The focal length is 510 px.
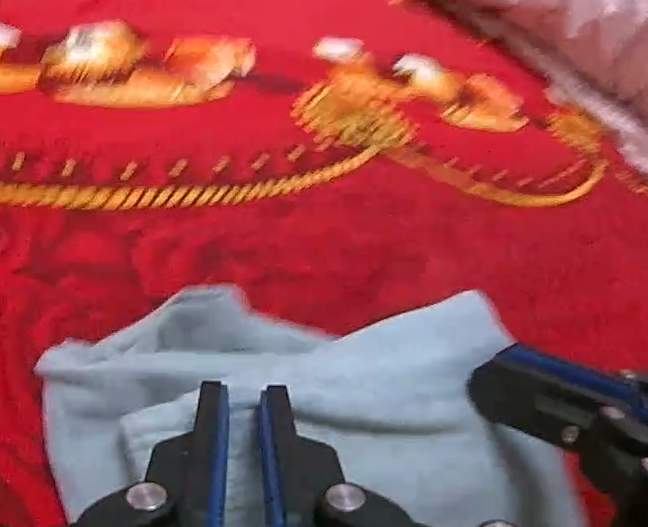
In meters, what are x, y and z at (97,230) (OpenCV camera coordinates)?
(-0.092, -0.014, 0.191)

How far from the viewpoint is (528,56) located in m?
0.580

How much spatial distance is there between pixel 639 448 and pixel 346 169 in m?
0.213

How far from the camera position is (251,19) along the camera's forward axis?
0.395 meters

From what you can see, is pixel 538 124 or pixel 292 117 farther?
pixel 538 124

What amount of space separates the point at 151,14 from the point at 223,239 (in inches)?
9.96

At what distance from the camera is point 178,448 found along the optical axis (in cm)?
8.9

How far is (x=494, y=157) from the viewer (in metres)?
0.355

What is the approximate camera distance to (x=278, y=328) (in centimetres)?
16.1

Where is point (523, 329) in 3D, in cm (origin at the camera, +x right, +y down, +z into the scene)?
(10.3, 3.3, 24.2)

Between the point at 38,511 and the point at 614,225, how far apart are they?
1.383 ft

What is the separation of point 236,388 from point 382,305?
101 mm

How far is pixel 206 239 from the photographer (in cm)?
20.8

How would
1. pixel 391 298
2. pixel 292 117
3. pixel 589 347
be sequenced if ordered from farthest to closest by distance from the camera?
1. pixel 292 117
2. pixel 589 347
3. pixel 391 298

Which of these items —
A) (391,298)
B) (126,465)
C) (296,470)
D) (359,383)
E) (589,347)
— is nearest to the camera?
(296,470)

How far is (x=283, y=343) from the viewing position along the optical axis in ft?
0.517

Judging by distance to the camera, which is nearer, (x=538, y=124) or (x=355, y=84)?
(x=355, y=84)

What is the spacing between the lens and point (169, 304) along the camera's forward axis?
15.7 centimetres

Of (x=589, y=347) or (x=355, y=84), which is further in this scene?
(x=355, y=84)

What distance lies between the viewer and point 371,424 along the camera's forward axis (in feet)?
0.440

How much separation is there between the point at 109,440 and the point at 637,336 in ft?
1.016

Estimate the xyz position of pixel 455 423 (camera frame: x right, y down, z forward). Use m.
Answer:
(0.041, 0.048, 0.144)

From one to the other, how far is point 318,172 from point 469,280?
0.098m
